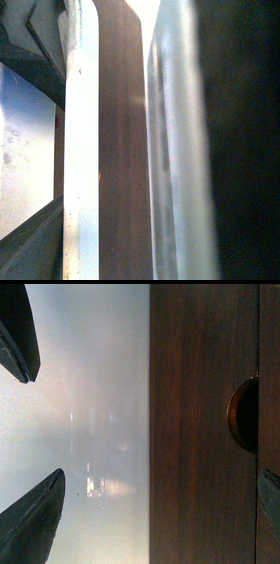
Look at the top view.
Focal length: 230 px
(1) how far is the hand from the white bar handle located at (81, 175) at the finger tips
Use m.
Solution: 0.04 meters
